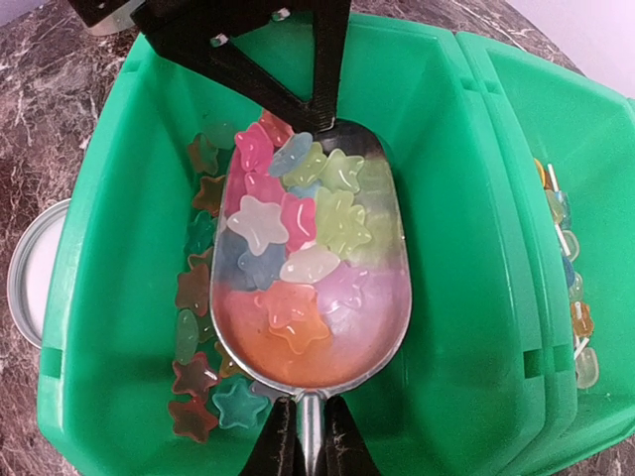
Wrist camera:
1. How much distance separates the camera from the surface at (388,38)?
a. 10.9 cm
b. 22.1 cm
a
2. Depth reading at the surface at (370,181)?
a. 12.2 cm
b. 26.1 cm
a
3. depth from camera for the candies at (299,258)
a. 10.8 cm
b. 20.1 cm
a
4. How much distance lies between the green bin at (466,249) and the surface at (495,76), point to point?
a. 6.5 cm
b. 2.5 cm
c. 4.0 cm
a
5. What depth does the camera see the metal scoop at (327,358) at?
a. 9.3 cm
b. 18.1 cm
a
6. Could you check which is nearer to the camera, the surface at (438,155) or the green bin at (466,249)?
a. the surface at (438,155)
b. the green bin at (466,249)
b
